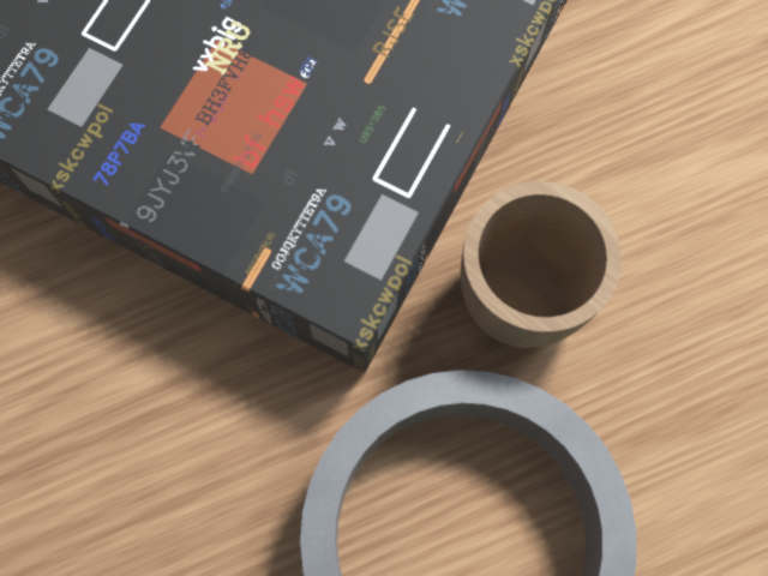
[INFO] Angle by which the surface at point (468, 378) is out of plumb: 90 deg
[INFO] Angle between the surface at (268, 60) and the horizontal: 0 deg
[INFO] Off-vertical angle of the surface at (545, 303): 90 deg
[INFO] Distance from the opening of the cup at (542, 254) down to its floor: 0.041m
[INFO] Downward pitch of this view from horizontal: 74 deg
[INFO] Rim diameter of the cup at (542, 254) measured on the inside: 0.037m
